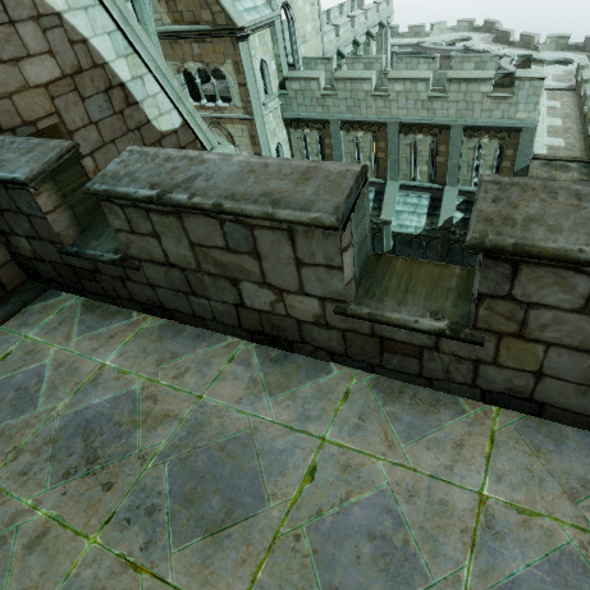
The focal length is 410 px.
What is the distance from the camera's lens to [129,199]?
3493 millimetres

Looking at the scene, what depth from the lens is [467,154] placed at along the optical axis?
19.4 metres

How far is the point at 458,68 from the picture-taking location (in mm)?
19672

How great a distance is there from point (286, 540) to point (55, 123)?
548cm

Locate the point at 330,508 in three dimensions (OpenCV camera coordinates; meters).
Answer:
(0.27, 1.47, 3.00)

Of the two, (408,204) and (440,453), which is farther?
(408,204)

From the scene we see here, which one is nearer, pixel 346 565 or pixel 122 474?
pixel 346 565

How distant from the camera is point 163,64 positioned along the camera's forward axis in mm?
6474

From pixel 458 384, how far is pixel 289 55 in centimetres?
3068

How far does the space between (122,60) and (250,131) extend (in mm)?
16244

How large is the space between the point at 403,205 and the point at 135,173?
2062cm

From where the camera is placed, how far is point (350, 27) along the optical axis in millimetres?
28194

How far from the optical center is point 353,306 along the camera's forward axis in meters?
3.26

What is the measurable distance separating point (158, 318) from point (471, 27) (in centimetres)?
6184

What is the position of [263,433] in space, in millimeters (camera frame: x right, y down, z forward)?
(-241, 1109, 3509)

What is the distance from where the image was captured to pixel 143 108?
6498mm

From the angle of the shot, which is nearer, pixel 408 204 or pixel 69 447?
pixel 69 447

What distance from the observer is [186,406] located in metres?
3.84

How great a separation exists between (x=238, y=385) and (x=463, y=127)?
19.1 m

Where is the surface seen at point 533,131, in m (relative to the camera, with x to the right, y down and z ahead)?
(10.87, -7.49, 17.12)

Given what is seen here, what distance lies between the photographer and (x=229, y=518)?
3085 mm

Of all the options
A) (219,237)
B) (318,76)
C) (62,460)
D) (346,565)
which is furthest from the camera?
(318,76)

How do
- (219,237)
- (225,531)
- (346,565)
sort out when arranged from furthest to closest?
(219,237) > (225,531) > (346,565)
